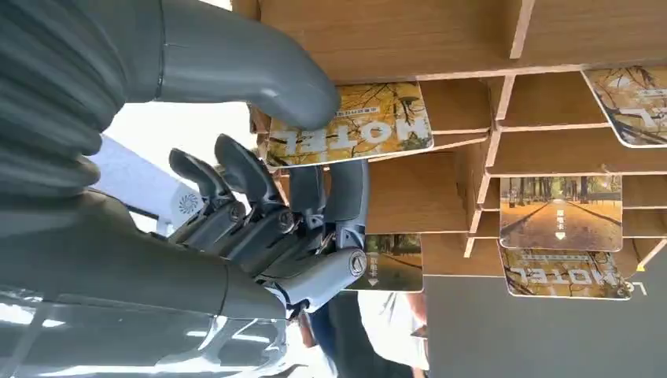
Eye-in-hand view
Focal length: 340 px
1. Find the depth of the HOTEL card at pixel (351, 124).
0.121 m
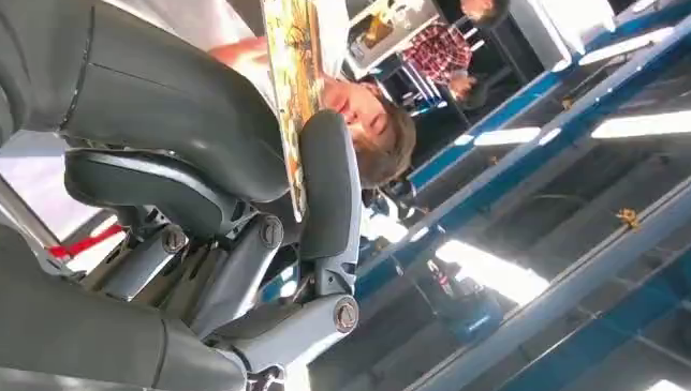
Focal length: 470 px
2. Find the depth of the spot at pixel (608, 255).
2.533 m
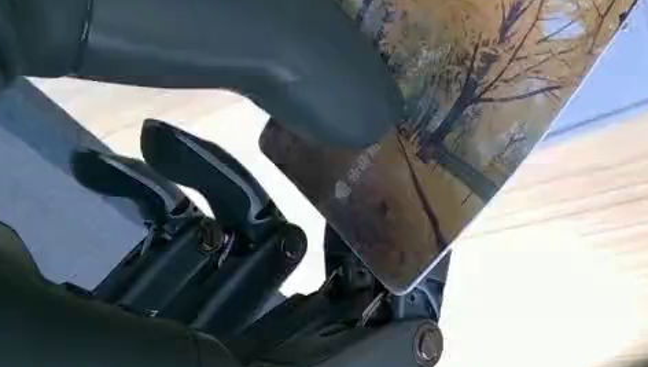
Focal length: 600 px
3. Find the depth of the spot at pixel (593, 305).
0.235 m
